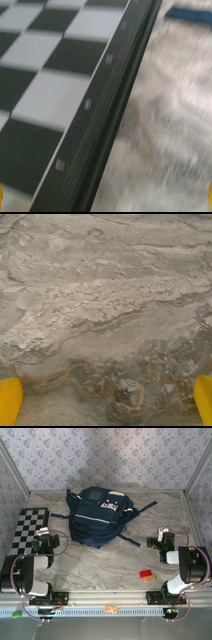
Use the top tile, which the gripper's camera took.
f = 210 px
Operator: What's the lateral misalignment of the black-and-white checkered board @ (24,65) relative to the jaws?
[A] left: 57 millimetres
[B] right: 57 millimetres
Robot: [A]
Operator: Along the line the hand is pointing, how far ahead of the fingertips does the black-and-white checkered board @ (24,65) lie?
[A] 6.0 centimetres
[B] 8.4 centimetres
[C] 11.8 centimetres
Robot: [B]
